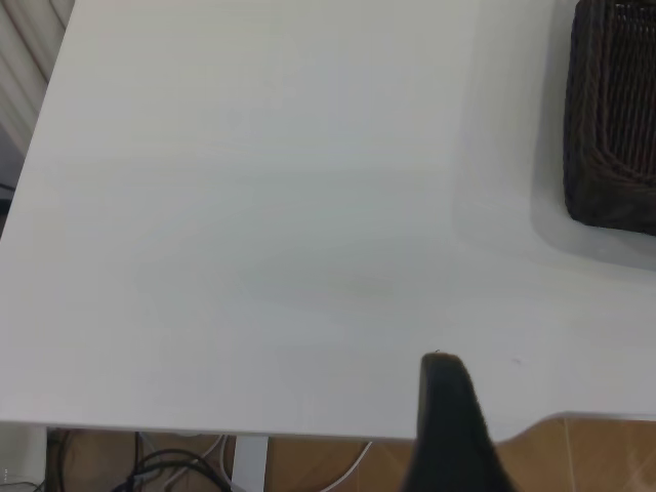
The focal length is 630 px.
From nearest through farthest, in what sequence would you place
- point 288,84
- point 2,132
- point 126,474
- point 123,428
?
point 123,428
point 288,84
point 2,132
point 126,474

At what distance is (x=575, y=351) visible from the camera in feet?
1.568

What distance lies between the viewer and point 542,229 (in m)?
0.521

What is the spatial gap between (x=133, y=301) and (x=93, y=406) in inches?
3.26

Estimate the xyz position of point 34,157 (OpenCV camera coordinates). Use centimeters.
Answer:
(-26.2, -8.4, 55.2)

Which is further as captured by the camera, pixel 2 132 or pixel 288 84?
pixel 2 132

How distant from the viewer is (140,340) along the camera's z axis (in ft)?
1.581

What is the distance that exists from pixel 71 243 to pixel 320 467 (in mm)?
791

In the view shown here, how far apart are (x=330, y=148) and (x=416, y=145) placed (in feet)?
0.250

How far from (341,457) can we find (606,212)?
831 millimetres

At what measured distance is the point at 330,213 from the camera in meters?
0.528

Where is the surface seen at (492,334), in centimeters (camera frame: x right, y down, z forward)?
(12.1, 6.2, 48.3)

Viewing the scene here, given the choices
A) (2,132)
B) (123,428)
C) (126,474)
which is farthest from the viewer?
(126,474)

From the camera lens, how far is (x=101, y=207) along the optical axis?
20.89 inches

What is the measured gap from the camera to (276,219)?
0.525m

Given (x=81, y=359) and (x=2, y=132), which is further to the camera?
(x=2, y=132)

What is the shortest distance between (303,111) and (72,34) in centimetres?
24.2

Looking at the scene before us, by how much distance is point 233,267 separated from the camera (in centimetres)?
50.7

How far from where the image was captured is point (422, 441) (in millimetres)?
93

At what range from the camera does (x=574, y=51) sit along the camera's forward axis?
0.567 m

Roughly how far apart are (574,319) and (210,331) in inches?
11.06

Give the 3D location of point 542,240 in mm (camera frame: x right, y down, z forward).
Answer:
(170, -11, 517)

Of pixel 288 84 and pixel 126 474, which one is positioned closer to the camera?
pixel 288 84
